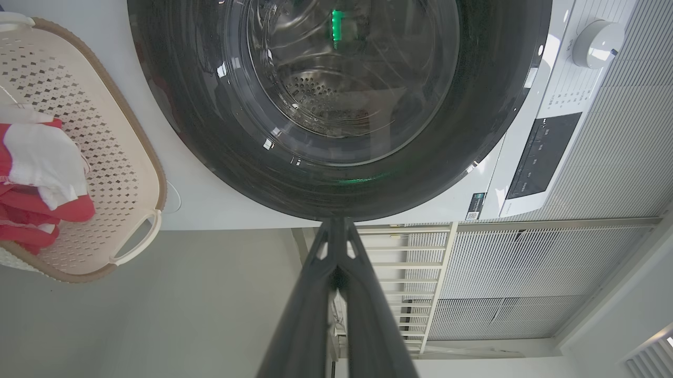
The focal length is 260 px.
pixel (149, 114) z-depth: 39.9 centimeters
nearest to cam (pixel (533, 261)|pixel (340, 71)): pixel (340, 71)
pixel (60, 296) depth (from camera): 39.9 centimeters
